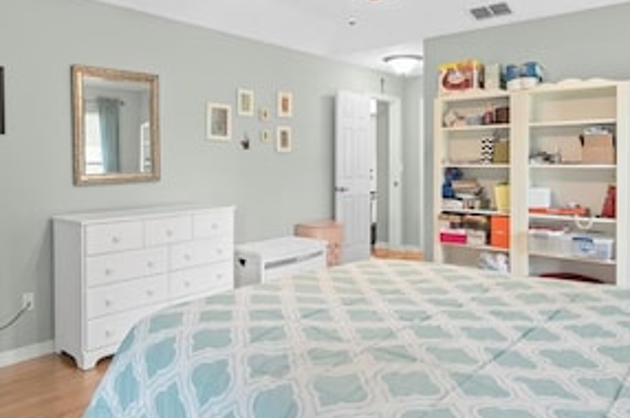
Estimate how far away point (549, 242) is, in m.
3.686
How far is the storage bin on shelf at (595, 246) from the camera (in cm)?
349.6
